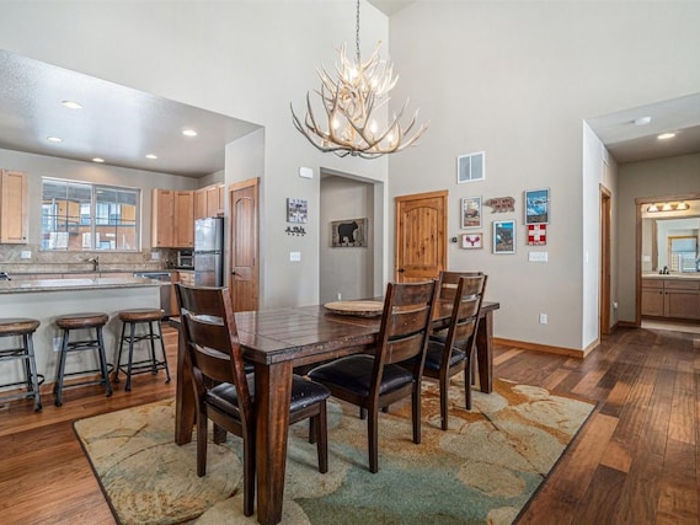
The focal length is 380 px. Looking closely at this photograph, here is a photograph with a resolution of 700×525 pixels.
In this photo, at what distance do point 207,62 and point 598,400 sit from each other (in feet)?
15.5

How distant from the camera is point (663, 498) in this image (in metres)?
1.80

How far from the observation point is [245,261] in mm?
4756

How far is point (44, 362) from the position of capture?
2.97 meters

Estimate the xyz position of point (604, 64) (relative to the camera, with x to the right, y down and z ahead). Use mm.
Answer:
(2708, -2115, 4181)

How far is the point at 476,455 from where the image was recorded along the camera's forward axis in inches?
82.7

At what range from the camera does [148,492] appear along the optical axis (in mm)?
1693

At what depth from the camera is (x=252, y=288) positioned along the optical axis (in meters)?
4.56

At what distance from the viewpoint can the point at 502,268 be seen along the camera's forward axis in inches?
193

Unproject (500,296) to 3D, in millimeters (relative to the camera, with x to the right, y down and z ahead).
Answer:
(1906, 441, 4940)

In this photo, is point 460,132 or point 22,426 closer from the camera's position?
point 22,426

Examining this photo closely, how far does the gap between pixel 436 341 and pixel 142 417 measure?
210 centimetres

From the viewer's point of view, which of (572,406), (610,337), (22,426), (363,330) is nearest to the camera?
(363,330)

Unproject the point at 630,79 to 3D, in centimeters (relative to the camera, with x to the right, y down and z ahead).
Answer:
(286, -187, 402)

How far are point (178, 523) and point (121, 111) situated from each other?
3917mm

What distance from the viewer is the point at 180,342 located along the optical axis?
2.11 meters

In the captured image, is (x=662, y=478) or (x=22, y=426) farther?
(x=22, y=426)

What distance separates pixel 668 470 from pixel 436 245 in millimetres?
3737

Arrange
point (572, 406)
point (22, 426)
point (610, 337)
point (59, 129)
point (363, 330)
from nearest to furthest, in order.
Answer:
point (363, 330), point (22, 426), point (572, 406), point (59, 129), point (610, 337)

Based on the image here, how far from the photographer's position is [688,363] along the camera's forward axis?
412 centimetres

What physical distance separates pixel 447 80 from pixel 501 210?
204 centimetres

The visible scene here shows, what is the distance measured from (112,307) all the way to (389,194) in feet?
13.6

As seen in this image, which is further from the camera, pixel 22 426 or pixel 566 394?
pixel 566 394
